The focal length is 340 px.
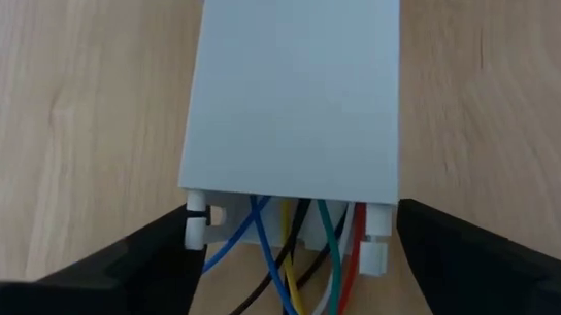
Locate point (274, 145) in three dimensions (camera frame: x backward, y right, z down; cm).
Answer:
(-7.5, -0.1, -0.3)

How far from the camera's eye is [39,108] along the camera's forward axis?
0.500 feet

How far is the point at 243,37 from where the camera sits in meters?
0.080

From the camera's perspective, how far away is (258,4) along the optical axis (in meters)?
0.081

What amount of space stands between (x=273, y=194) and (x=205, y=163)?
0.057 feet

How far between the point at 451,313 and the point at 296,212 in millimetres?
56

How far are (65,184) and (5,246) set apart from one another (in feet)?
0.119

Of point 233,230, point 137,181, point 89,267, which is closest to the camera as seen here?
point 89,267

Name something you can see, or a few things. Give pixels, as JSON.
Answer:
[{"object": "cables", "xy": [293, 281]}]

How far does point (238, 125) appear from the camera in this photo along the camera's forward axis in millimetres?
77

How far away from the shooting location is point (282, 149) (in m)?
0.074

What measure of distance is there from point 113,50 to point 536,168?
17.7 centimetres

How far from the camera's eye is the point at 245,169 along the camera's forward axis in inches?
2.95

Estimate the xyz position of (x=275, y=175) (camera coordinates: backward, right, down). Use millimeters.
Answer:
(-74, -1, 4)

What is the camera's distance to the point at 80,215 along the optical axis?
13.8 cm

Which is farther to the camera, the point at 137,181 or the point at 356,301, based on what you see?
the point at 137,181

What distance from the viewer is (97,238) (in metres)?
0.135

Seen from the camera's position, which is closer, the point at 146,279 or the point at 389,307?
the point at 146,279
